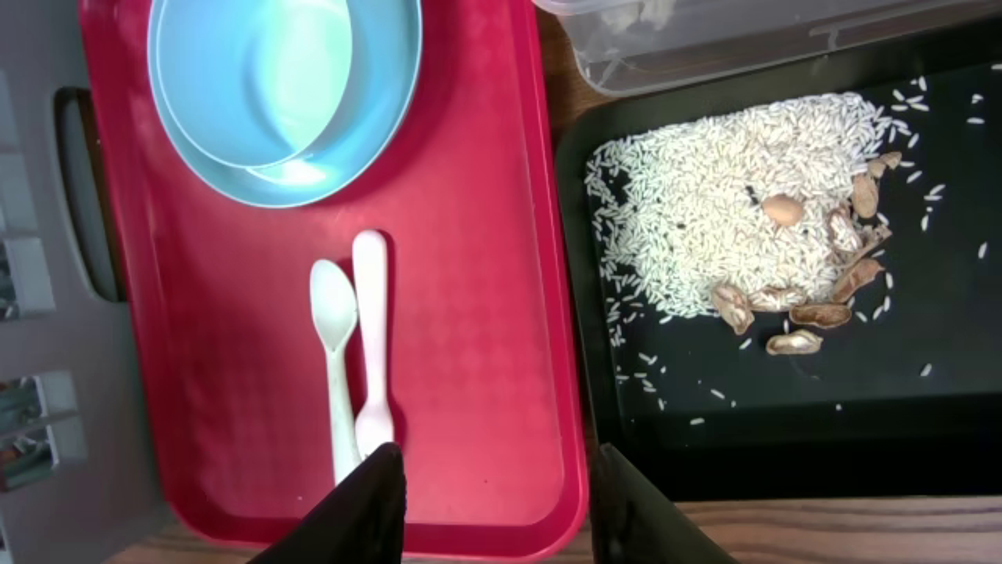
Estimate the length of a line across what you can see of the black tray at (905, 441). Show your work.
Actual size ≈ 19.2 cm
Edges: (778, 68), (788, 495)
Apparent size = sqrt((788 - 778)^2 + (495 - 68)^2) = 427 px
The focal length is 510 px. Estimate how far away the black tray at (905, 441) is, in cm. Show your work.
Distance = focal length * actual size / apparent size = 510 * 19.2 / 427 = 22.9 cm
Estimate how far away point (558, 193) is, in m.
0.25
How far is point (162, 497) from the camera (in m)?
0.36
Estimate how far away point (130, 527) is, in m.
0.34
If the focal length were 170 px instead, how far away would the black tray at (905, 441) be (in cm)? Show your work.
Distance = focal length * actual size / apparent size = 170 * 19.2 / 427 = 7.6 cm
